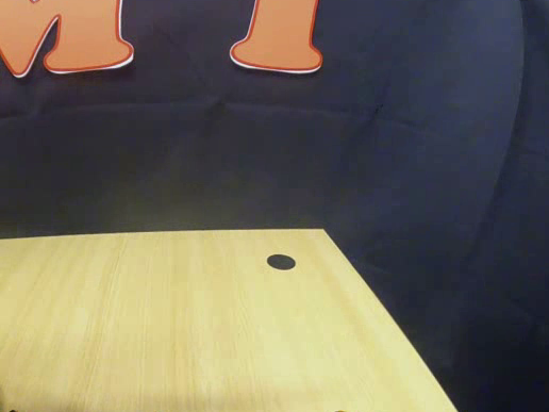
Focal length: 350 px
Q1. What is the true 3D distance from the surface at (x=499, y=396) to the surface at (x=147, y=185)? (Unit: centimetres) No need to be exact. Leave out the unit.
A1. 97

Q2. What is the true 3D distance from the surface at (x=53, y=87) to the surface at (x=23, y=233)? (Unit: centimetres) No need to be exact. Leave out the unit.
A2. 36

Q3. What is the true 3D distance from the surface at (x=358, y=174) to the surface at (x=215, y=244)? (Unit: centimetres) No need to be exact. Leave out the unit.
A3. 34

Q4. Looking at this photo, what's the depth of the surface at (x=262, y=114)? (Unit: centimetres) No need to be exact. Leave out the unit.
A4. 61

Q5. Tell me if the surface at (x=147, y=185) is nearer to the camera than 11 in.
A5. no

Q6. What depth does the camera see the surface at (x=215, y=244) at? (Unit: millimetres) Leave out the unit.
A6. 645

